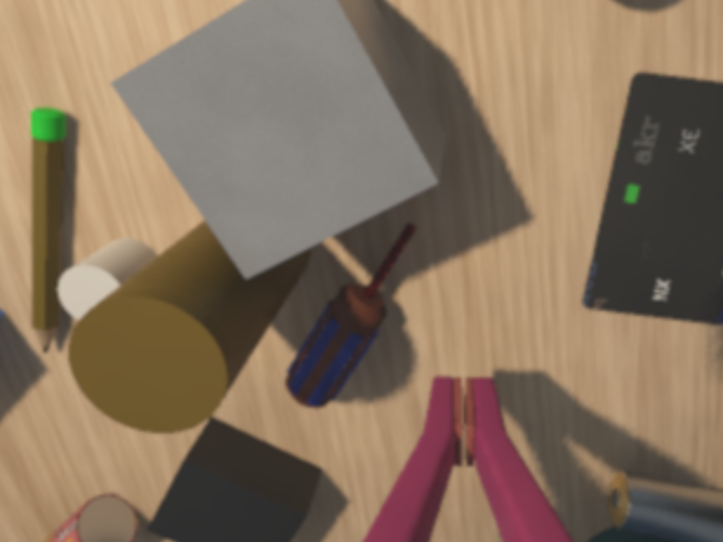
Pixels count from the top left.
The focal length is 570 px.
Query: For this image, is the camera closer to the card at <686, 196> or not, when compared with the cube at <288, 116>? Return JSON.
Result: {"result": false}
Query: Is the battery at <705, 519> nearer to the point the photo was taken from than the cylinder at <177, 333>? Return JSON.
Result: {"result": false}
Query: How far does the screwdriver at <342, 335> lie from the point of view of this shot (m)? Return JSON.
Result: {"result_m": 0.201}
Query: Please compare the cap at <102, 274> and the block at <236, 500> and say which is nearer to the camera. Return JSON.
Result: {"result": "cap"}
